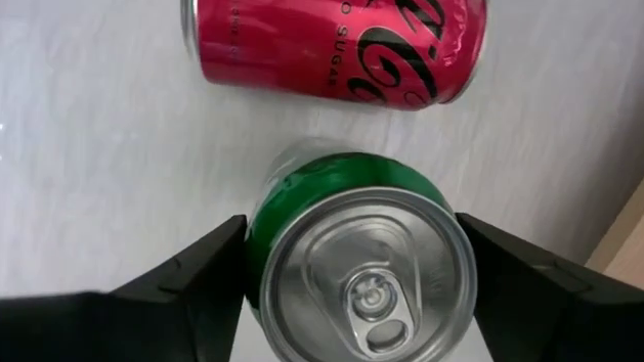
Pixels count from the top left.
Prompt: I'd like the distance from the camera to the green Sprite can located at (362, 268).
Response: The camera is 0.08 metres from the green Sprite can located at (362, 268).

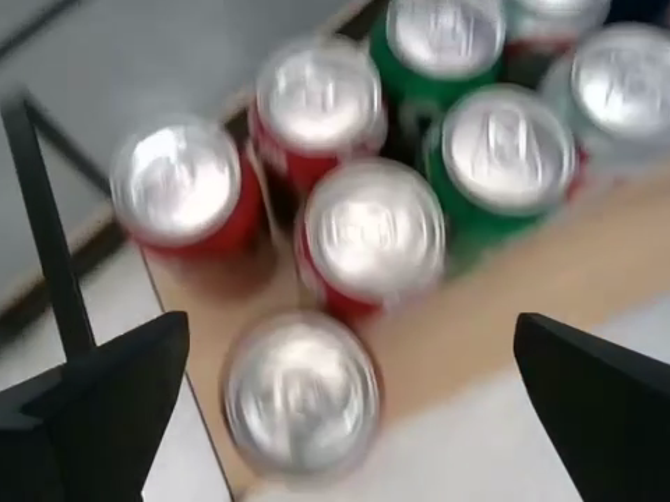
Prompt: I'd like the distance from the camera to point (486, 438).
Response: The camera is 0.31 metres from point (486, 438).

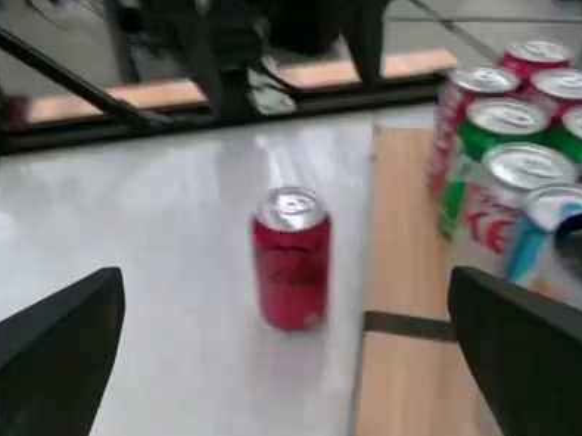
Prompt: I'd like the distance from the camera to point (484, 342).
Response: The camera is 0.10 metres from point (484, 342).

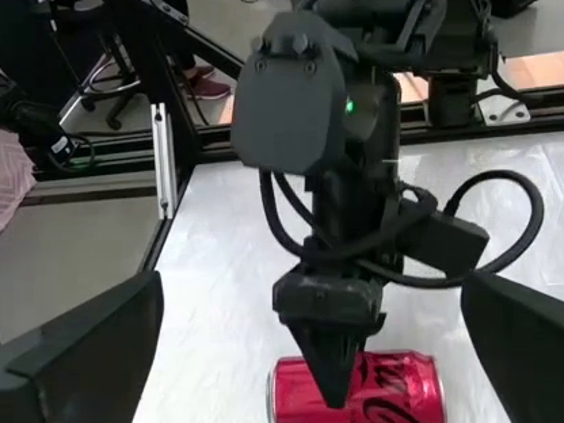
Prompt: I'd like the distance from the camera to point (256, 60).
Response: The camera is 0.22 metres from point (256, 60).

